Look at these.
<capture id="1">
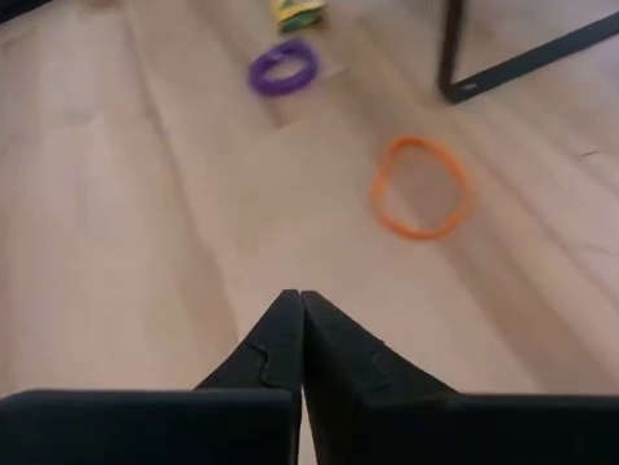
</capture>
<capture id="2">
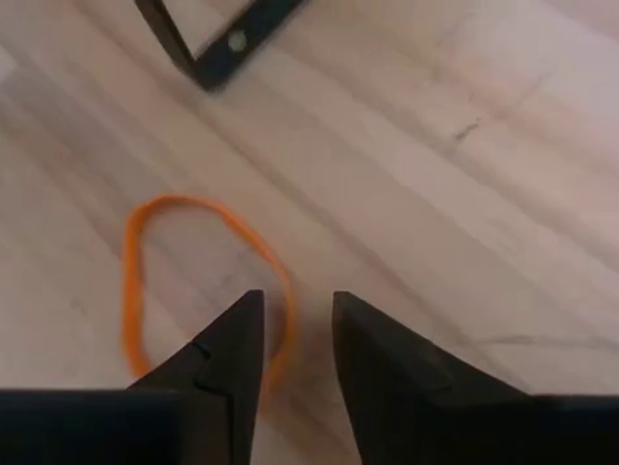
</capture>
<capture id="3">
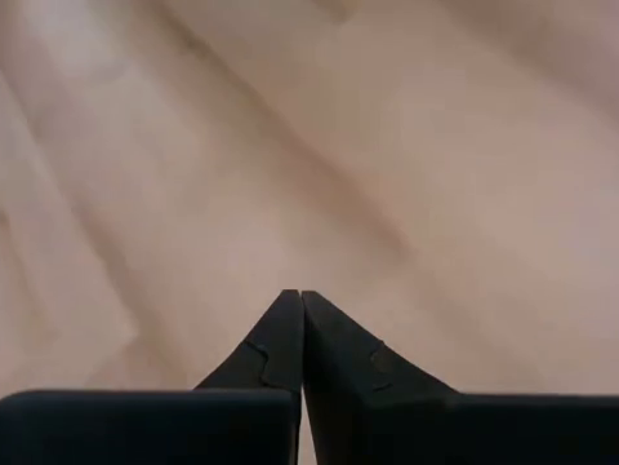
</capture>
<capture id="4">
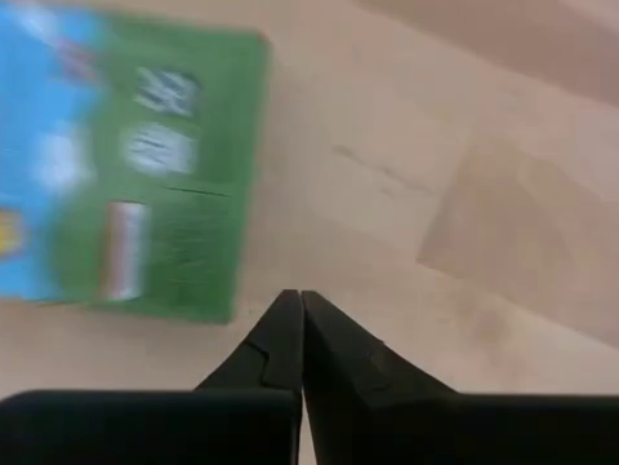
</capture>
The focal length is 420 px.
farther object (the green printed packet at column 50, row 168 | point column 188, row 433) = green printed packet at column 50, row 168
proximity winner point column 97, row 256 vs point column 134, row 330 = point column 97, row 256
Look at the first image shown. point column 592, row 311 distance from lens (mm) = 193
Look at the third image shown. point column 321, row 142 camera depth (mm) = 240
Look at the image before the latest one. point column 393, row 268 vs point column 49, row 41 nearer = point column 393, row 268
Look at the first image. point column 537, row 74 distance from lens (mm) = 269
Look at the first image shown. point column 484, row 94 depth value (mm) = 267
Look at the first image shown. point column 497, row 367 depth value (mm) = 186
